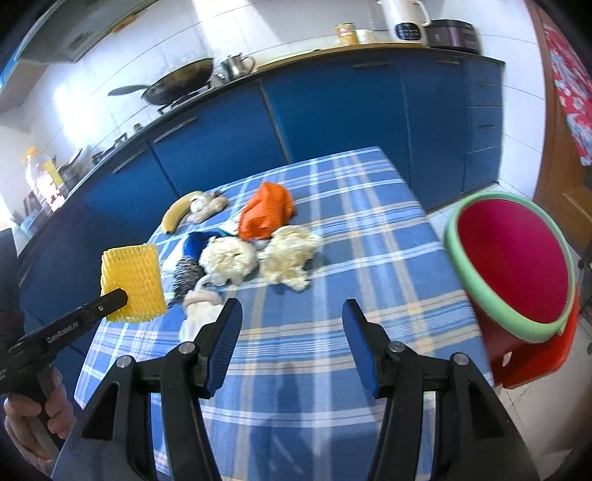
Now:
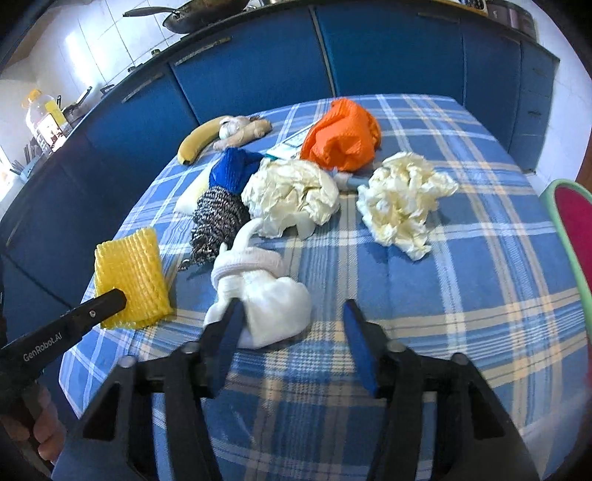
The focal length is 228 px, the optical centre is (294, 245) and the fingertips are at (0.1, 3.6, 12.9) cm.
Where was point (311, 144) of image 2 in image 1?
[241, 223]
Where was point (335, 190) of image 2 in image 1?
[251, 254]
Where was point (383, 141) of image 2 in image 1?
[298, 208]
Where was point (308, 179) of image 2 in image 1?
[234, 249]
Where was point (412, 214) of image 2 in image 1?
[290, 264]
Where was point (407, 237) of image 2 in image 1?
[291, 277]
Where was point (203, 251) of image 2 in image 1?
[180, 296]
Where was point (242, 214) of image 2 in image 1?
[201, 272]
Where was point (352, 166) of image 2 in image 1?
[268, 235]
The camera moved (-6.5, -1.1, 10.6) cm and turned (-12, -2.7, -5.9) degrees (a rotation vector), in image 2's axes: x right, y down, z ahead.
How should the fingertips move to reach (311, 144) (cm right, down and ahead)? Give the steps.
Match in image 1: (241, 223)
Lens distortion: small
With the camera's turn undone = (241, 223) rotated by (12, 2.7, 5.9) degrees = (255, 169)
Shift in x = 255 − 311 = -56 px
Pixels from centre = 255 − 294 = -39 px
Depth = (focal length × move right − pixels from centre × move ahead) ÷ shift = (228 × (-6.5) − (-39) × 10.6) ÷ (-56) = (-1482 − (-413.4)) ÷ (-56) = -1068.6 ÷ (-56) = 19.1 cm
Right of the camera ≈ 1.6 cm
Down from the camera ≈ -9.1 cm
From the fingertips = (right, down, depth) − fingertips = (1.6, -9.1, 19.1) − (0.1, 3.6, 12.9) = (1.5, -12.7, 6.2) cm
If I closed now, would that point be between the fingertips? no
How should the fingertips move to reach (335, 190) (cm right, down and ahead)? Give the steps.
Match in image 1: (251, 254)
Lens distortion: small
With the camera's turn undone = (251, 254) rotated by (12, 2.7, 5.9) degrees = (263, 202)
Shift in x = 263 − 335 = -72 px
Pixels from centre = 263 − 294 = -31 px
Depth = (focal length × move right − pixels from centre × move ahead) ÷ shift = (228 × (-6.5) − (-31) × 10.6) ÷ (-72) = (-1482 − (-328.6)) ÷ (-72) = -1153.4 ÷ (-72) = 16.0 cm
Right of the camera = (x − centre x) × depth ÷ focal length = (335 − 294) × 16.0 ÷ 228 = 2.9 cm
Down from the camera = (y − centre y) × depth ÷ focal length = (190 − 245) × 16.0 ÷ 228 = -3.9 cm
From the fingertips = (right, down, depth) − fingertips = (2.9, -3.9, 16.0) − (0.1, 3.6, 12.9) = (2.8, -7.5, 3.1) cm
If I closed now, would that point be between the fingertips? no
